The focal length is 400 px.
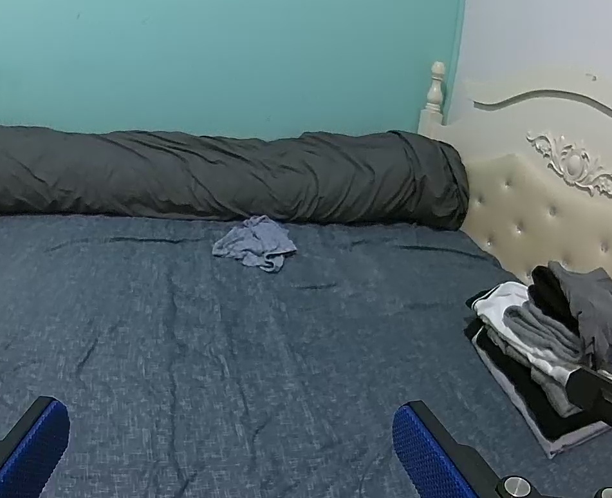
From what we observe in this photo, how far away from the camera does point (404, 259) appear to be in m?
1.098

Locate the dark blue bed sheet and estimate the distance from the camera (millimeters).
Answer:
(165, 359), 597 millimeters

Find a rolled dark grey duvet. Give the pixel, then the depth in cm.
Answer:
(197, 176), 107.1 cm

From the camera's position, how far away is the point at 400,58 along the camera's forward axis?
137.0 centimetres

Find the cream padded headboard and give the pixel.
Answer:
(570, 205)

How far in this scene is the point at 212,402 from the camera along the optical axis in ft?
1.795

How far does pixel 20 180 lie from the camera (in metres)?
0.848

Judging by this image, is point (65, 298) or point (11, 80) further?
point (11, 80)

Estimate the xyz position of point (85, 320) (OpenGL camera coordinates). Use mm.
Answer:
(-394, -127, -624)

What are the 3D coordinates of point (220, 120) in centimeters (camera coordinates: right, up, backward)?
(-27.9, 44.2, -128.3)

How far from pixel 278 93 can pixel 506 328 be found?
103.3 cm

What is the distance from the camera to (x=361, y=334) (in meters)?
0.778

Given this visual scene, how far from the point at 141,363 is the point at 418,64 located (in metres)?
1.425

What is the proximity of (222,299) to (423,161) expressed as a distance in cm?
81.5

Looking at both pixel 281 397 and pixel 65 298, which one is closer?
pixel 281 397

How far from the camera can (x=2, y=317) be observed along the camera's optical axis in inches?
22.23

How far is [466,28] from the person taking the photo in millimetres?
1342

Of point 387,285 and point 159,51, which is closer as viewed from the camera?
point 387,285

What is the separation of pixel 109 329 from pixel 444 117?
1425 mm

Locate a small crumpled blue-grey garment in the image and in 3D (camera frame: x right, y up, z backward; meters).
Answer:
(256,243), at (-0.126, 0.013, -1.002)

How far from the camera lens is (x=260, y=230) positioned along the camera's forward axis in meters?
1.055
